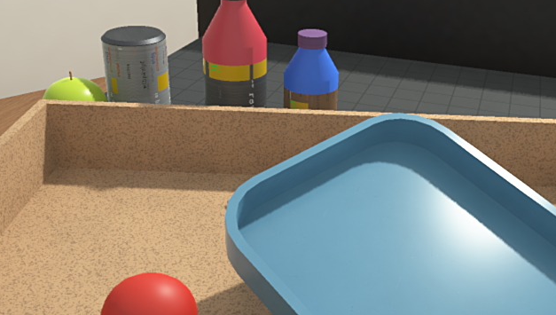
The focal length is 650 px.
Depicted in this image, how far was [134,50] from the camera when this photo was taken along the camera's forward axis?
74.6 centimetres

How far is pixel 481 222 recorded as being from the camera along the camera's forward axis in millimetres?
502

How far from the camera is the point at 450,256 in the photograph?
47.6 cm

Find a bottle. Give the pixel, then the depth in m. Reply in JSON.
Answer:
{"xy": [234, 52], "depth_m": 0.664}

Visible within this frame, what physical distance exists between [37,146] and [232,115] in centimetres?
19.2

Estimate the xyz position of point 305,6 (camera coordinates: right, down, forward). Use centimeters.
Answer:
(4.6, -24.9, 107.7)

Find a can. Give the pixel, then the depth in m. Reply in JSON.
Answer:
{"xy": [136, 65], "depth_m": 0.754}

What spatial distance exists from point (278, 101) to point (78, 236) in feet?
1.238

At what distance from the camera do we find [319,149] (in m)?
0.515

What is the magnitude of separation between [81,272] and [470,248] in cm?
30.9

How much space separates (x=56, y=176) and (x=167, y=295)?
1.062 feet

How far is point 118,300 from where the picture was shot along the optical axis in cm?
40.7

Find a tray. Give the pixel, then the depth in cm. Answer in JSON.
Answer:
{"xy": [423, 258], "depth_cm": 47.4}

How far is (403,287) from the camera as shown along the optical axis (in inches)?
17.90

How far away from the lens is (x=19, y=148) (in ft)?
2.008

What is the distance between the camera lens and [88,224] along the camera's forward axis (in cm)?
60.1

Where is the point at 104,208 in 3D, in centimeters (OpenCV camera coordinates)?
(-16.4, 4.8, 62.6)
